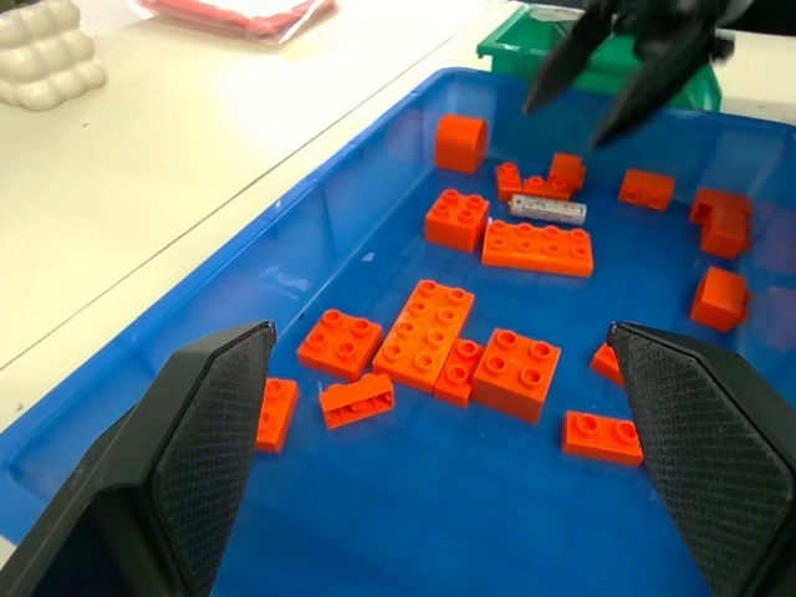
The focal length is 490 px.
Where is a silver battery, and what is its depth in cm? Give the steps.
Position in the image: (524, 205)
Opposite edges: (509, 204), (585, 215)
Size in the image = sqrt((585 - 509)^2 + (215 - 204)^2) = 77 px
Actual size ≈ 4.5 cm
Depth = focal length * actual size / size in the image = 490 * 4.5 / 77 = 28.6 cm
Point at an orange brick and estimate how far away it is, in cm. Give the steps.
Position in the image: (515, 372)
Opposite edges: (501, 411), (526, 338)
Size in the image = sqrt((526 - 501)^2 + (411 - 338)^2) = 77 px
Actual size ≈ 3.4 cm
Depth = focal length * actual size / size in the image = 490 * 3.4 / 77 = 21.6 cm
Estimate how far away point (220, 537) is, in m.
0.072
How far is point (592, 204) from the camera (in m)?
0.316
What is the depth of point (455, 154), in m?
0.339
